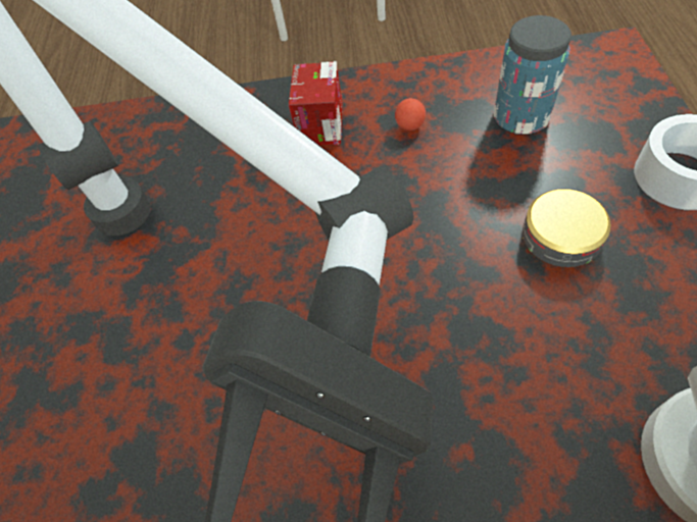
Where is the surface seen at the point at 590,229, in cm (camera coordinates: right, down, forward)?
(25.1, -3.2, 53.5)

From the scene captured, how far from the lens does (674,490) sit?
0.400 meters

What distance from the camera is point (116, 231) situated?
63.1cm

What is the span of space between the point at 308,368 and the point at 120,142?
0.592m

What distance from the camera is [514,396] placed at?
0.485m

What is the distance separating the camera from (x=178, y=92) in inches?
14.95

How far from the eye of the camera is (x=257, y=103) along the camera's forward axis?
1.274 feet

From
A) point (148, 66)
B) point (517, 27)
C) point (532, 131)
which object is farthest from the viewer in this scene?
point (532, 131)

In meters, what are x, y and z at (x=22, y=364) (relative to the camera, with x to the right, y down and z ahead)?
(-0.347, 0.111, 0.558)

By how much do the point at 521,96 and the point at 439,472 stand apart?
1.416 feet

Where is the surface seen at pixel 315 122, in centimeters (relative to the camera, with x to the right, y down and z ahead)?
(-4.1, -17.4, 65.9)

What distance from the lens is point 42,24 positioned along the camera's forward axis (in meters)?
2.216

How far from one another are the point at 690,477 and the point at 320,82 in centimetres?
55.7

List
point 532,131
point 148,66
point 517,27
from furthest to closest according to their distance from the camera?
1. point 532,131
2. point 517,27
3. point 148,66

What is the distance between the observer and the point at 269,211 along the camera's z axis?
25.13 inches

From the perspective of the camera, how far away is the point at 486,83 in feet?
2.377

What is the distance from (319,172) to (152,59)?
0.142m

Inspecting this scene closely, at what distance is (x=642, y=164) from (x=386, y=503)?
0.499 meters

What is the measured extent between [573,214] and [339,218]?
0.985 ft

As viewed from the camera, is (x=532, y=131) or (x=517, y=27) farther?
(x=532, y=131)

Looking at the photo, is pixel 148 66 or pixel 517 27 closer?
pixel 148 66

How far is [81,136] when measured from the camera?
0.549 m
